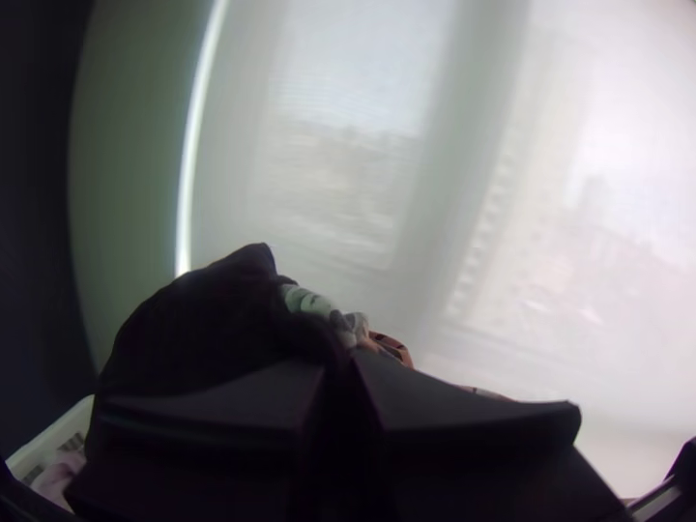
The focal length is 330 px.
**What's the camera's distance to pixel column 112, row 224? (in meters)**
The camera is 0.764 m from pixel column 112, row 224.

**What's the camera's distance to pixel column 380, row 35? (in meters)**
The camera is 0.493 m from pixel column 380, row 35.

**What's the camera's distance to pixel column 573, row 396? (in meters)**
The camera is 0.628 m from pixel column 573, row 396.

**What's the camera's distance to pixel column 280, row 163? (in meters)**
The camera is 0.610 m from pixel column 280, row 163.

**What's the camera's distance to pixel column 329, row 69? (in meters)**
The camera is 0.534 m from pixel column 329, row 69.

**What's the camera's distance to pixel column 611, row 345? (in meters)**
The camera is 0.562 m from pixel column 611, row 345.

